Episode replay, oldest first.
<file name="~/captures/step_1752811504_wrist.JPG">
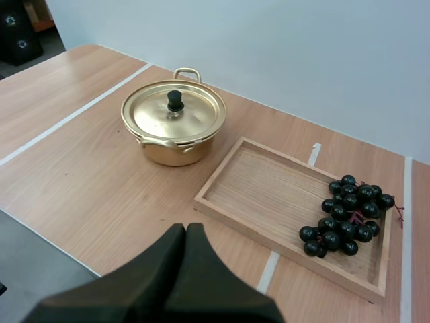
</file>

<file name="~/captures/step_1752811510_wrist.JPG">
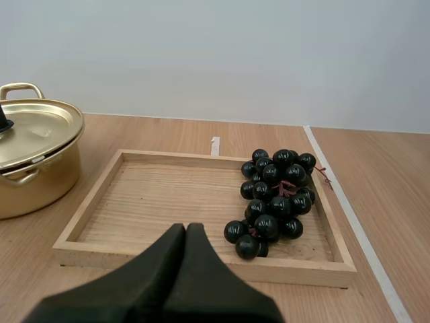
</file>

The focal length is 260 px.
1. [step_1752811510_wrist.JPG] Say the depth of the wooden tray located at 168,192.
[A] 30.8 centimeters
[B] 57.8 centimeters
A
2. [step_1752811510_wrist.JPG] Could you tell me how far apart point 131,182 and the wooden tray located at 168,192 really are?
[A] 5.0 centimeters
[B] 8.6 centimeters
A
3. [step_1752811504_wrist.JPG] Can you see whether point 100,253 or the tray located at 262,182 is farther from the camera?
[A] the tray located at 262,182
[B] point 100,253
A
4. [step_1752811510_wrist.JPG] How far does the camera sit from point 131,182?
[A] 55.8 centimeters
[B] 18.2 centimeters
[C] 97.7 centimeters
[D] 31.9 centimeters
D
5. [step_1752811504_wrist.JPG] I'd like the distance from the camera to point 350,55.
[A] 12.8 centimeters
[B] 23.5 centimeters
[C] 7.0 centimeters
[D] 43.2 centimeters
D
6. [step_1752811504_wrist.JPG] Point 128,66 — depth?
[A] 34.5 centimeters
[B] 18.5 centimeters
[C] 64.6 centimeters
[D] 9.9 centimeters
C
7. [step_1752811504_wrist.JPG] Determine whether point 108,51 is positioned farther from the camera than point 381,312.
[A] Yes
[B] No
A
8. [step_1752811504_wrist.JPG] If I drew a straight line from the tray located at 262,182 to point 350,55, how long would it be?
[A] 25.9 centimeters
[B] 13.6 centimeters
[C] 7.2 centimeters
A
